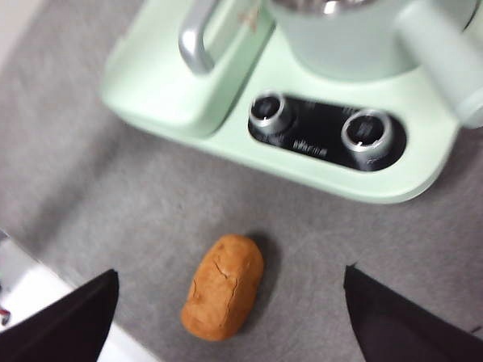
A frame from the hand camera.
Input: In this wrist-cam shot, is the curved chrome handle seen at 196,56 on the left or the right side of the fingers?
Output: left
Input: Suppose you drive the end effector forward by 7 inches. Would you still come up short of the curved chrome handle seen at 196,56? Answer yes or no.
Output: yes
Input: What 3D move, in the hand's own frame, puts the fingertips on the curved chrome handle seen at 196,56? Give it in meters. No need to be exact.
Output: 0.03 meters left, 0.07 meters up, 0.23 meters forward
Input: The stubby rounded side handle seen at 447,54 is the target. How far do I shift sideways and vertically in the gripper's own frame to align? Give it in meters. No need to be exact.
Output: 0.12 meters right, 0.07 meters up
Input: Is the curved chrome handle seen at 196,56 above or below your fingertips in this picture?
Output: above
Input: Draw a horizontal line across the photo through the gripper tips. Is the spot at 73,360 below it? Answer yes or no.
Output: yes
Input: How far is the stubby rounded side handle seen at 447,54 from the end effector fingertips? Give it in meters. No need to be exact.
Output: approx. 0.18 meters
